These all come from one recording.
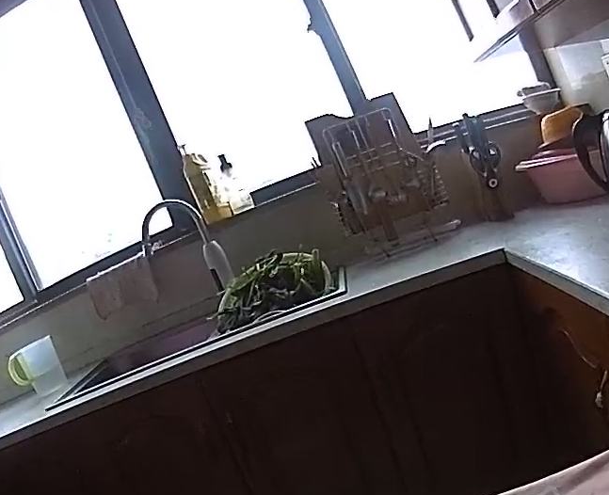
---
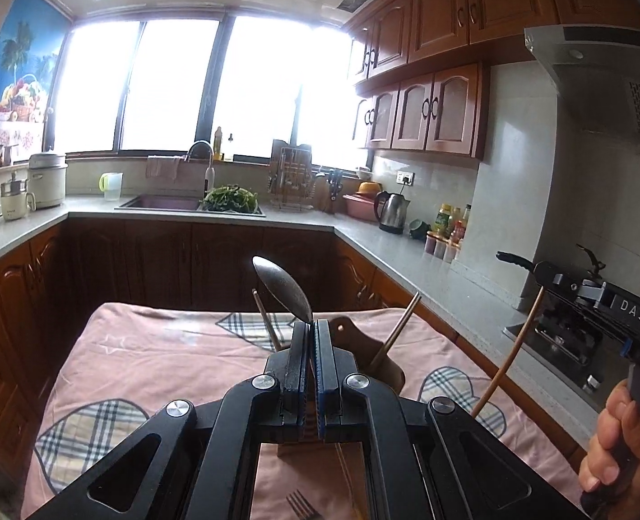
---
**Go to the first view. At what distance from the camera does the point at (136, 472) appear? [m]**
1.26

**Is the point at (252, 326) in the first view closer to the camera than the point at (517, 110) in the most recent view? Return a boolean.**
false

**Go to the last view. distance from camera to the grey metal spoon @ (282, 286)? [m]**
0.12

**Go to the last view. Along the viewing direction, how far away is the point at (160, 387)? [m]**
0.35

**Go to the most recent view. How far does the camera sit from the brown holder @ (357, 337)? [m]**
0.34

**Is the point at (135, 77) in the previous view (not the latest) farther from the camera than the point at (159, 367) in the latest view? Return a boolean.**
true

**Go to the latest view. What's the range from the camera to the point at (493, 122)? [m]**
0.83

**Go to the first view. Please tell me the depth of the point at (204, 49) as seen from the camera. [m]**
1.94

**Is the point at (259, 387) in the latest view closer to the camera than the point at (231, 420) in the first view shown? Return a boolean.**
true

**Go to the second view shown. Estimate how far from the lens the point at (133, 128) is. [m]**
1.53

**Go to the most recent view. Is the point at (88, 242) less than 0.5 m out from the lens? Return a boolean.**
false

